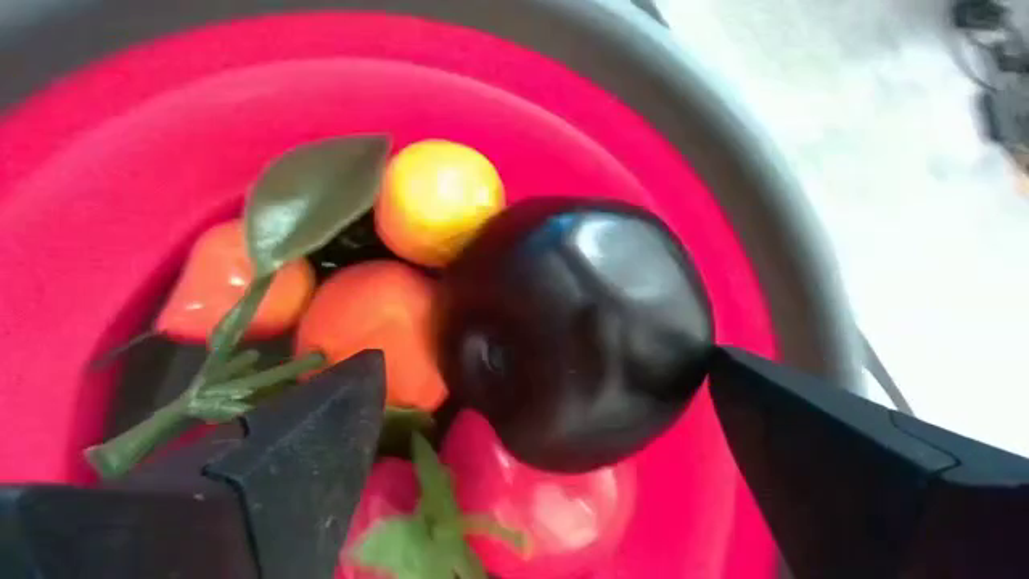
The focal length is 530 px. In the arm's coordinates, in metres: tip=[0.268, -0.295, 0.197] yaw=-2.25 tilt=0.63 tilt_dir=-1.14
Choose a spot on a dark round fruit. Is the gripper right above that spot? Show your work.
Dark round fruit: at (581, 328)
Going straight down, the gripper lands at: (562, 376)
Offset right in the picture: about -0.005 m (measured in the arm's xy plane; from this camera angle, the point appears right of the landing spot)
Offset up in the picture: about 0.008 m
Picture right, in the arm's axes = (cos(yaw), sin(yaw)) = (cos(-2.25), sin(-2.25)) = (-0.628, -0.778)
Picture up, in the arm's axes = (-sin(yaw), cos(yaw)) = (0.778, -0.628)
Move = offset right * picture right + offset up * picture up = -0.005 * (-0.628, -0.778) + 0.008 * (0.778, -0.628) = (0.009, -0.001) m
New position = tip + move = (0.268, -0.295) + (0.009, -0.001) = (0.277, -0.296) m
Distance to move = sqrt(0.009^2 + (-0.001)^2) = 0.009 m
Lined up (within 0.02 m)? 0.009 < 0.02, so yes
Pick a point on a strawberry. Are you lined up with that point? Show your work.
Strawberry: at (531, 499)
Going straight down, the gripper lands at: (562, 376)
Offset right in the picture: about 0.001 m
Offset up in the picture: about -0.028 m
Picture right, in the arm's axes = (cos(yaw), sin(yaw)) = (cos(-2.25), sin(-2.25)) = (-0.628, -0.778)
Picture up, in the arm's axes = (-sin(yaw), cos(yaw)) = (0.778, -0.628)
Move = offset right * picture right + offset up * picture up = 0.001 * (-0.628, -0.778) + (-0.028) * (0.778, -0.628) = (-0.022, 0.017) m
New position = tip + move = (0.268, -0.295) + (-0.022, 0.017) = (0.246, -0.278) m
Distance to move = sqrt((-0.022)^2 + 0.017^2) = 0.028 m
Lined up (within 0.02 m)? 0.028 >= 0.02, so no
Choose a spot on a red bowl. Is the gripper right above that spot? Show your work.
Red bowl: at (97, 177)
Going straight down, the gripper lands at: (562, 376)
Offset right in the picture: about -0.091 m
Offset up in the picture: about 0.036 m
Picture right, in the arm's axes = (cos(yaw), sin(yaw)) = (cos(-2.25), sin(-2.25)) = (-0.628, -0.778)
Picture up, in the arm's axes = (-sin(yaw), cos(yaw)) = (0.778, -0.628)
Move = offset right * picture right + offset up * picture up = -0.091 * (-0.628, -0.778) + 0.036 * (0.778, -0.628) = (0.085, 0.048) m
New position = tip + move = (0.268, -0.295) + (0.085, 0.048) = (0.353, -0.247) m
Distance to move = sqrt(0.085^2 + 0.048^2) = 0.098 m
Lined up (within 0.02 m)? 0.098 >= 0.02, so no
